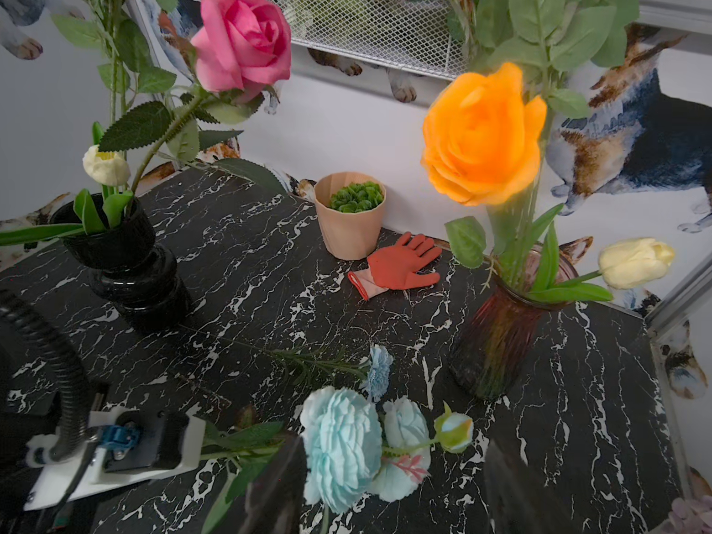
Relative to the end effector, the small periwinkle bloom near (379, 372) falls on the left.
Measured from the camera, the small periwinkle bloom near (379, 372) is 42 cm away.
